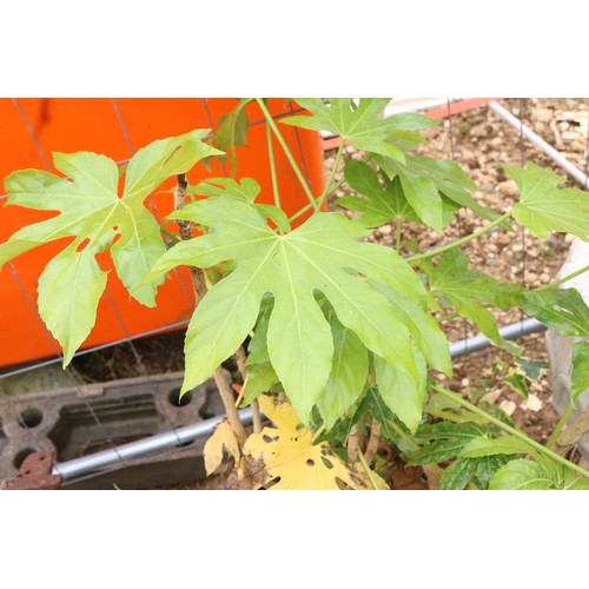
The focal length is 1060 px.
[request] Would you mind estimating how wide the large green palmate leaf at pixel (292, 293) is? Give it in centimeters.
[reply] The real width of the large green palmate leaf at pixel (292, 293) is roughly 24.9 cm.
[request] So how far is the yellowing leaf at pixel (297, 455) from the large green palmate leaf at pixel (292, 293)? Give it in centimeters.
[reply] The direct distance between the yellowing leaf at pixel (297, 455) and the large green palmate leaf at pixel (292, 293) works out to 32.8 cm.
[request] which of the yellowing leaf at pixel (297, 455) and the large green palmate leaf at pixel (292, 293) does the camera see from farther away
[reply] Of the pair the yellowing leaf at pixel (297, 455) and the large green palmate leaf at pixel (292, 293), the one farther out is the yellowing leaf.
